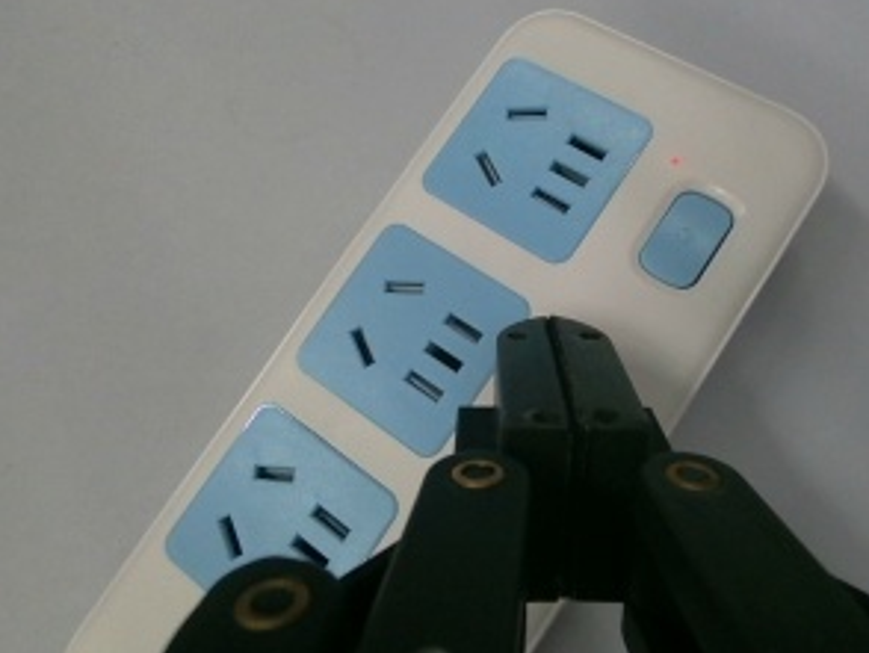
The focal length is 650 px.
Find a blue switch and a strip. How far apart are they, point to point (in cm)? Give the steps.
Blue switch: pixel (684, 234), depth ~ 11.5 cm
Strip: pixel (536, 291), depth ~ 11.7 cm
Offset across the image ~ 2.8 cm
Depth offset = 11.7 - 11.5 = 0.2 cm
Straight-line distance = sqrt(offset across the image**2 + depth offset**2) = sqrt(2.8**2 + 0.2**2) = 2.8 cm
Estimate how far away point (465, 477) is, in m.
0.068
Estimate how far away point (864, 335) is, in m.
0.134
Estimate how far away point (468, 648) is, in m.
0.047
